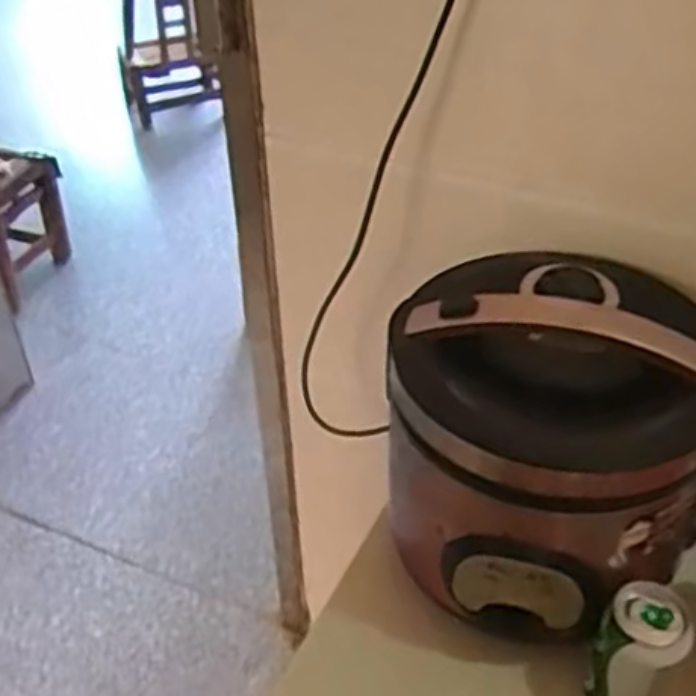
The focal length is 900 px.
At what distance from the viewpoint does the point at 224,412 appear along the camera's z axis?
1.724m

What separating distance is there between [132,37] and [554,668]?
207.4 cm

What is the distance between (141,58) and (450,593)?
2.034 metres

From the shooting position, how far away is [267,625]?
4.565ft

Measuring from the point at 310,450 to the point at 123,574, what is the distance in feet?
1.712

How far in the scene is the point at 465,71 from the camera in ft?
2.547

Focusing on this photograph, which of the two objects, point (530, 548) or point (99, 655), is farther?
point (99, 655)

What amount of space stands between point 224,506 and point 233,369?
352 mm

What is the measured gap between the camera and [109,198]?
83.75 inches

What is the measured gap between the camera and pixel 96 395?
1743 millimetres

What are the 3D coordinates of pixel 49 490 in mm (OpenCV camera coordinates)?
(-518, 248, 1563)

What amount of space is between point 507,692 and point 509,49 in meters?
0.528

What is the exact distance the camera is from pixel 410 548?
2.376ft

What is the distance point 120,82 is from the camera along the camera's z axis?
2.405 meters

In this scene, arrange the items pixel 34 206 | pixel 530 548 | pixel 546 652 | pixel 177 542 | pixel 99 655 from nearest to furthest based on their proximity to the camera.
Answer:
pixel 530 548, pixel 546 652, pixel 99 655, pixel 177 542, pixel 34 206

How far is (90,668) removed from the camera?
133.5cm

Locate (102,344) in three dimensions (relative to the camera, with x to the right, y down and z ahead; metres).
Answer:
(-0.497, -0.007, 1.827)

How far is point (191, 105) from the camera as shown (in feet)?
8.010

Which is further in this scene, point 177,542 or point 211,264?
point 211,264

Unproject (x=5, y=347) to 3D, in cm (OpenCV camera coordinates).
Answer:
(-62.9, -0.1, 166.0)

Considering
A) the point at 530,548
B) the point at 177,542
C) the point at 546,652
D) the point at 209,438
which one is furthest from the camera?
the point at 209,438

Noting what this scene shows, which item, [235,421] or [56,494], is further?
[235,421]

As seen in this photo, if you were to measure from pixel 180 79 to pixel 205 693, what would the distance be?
1666mm
